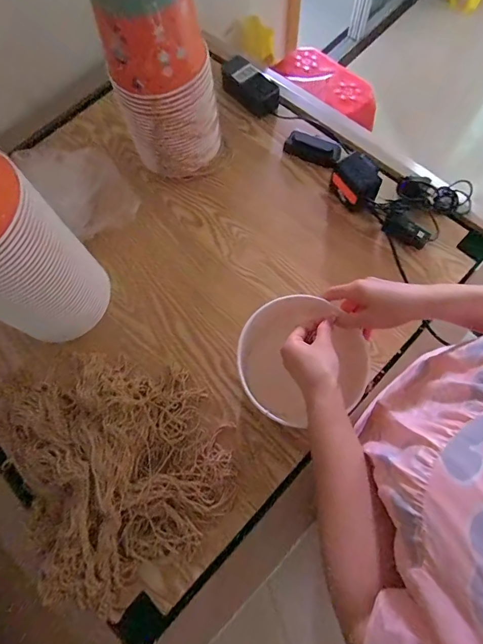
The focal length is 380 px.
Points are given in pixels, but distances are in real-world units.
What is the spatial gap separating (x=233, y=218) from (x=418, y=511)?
54.3 centimetres

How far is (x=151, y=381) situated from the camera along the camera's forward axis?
58.9 cm

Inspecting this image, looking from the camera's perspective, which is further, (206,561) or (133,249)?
(133,249)

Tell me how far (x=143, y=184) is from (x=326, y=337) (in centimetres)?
45.8

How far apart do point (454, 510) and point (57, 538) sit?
0.467 metres

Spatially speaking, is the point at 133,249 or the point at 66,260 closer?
the point at 66,260

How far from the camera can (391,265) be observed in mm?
656

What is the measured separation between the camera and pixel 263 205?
708mm

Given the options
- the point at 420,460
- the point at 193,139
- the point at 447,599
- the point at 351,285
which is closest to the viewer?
the point at 447,599

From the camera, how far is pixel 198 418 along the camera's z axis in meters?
0.578

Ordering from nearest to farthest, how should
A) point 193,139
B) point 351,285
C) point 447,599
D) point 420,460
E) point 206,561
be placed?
point 447,599 → point 420,460 → point 351,285 → point 206,561 → point 193,139

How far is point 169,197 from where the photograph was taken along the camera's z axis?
705 mm

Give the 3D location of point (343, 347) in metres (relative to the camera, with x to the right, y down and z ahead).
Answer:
(0.158, 0.039, 0.608)

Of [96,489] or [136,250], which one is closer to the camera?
[96,489]

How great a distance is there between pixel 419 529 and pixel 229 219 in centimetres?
55.3

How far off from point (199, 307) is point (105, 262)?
7.49 inches

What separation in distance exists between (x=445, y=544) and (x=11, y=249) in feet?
1.630

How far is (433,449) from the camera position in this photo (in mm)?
306

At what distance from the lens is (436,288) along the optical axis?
43.8 cm

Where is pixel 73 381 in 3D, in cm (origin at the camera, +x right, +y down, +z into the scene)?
(-25.5, 8.9, 58.3)

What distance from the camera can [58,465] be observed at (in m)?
0.521

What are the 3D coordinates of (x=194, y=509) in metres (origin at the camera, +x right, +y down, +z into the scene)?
(-0.064, 0.253, 0.534)

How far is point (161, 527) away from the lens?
520 mm
